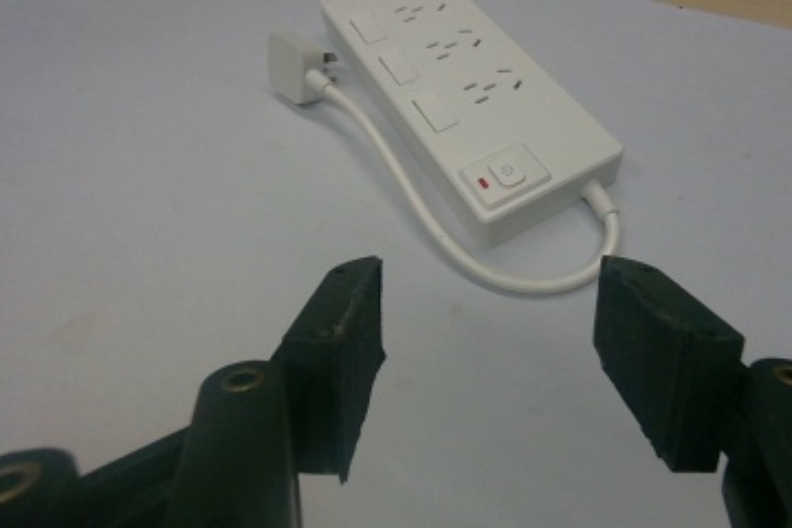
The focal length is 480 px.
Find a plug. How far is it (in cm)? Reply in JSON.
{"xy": [298, 58], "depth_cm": 28.2}
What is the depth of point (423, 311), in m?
0.232
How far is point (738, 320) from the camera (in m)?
0.222
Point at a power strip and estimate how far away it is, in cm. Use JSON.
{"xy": [498, 133], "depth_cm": 25.2}
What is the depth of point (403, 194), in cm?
26.9
